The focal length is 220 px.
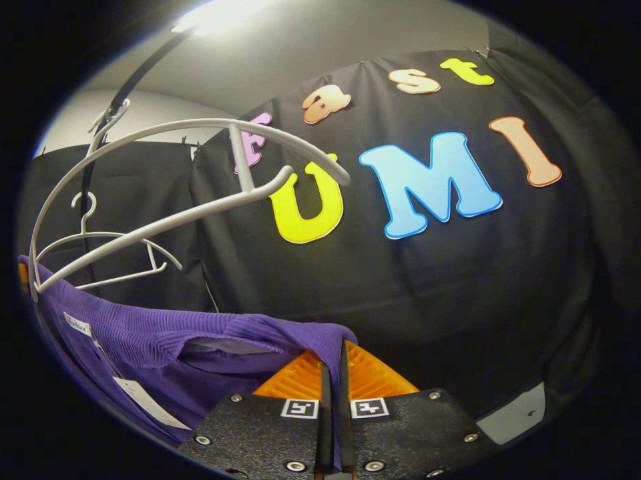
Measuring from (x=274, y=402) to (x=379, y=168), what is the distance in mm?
622

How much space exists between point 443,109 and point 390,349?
0.863 m

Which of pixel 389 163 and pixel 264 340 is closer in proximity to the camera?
pixel 264 340

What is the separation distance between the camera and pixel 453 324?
442 mm

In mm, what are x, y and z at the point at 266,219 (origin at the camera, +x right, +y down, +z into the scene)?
(-193, -83, 749)

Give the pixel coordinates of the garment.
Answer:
(173,340)

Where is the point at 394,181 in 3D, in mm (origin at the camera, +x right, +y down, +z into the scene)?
(202, -186, 543)

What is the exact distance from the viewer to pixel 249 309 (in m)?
0.743

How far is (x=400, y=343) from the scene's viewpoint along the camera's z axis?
0.493m

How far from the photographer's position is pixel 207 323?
0.419 ft

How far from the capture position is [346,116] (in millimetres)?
656

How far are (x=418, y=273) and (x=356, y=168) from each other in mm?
386

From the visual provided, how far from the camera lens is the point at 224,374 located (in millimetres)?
128

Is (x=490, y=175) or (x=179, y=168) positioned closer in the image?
(x=490, y=175)

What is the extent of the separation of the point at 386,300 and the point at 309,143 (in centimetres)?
65.4

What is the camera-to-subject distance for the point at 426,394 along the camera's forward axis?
5.8cm

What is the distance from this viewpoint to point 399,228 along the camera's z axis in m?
0.526
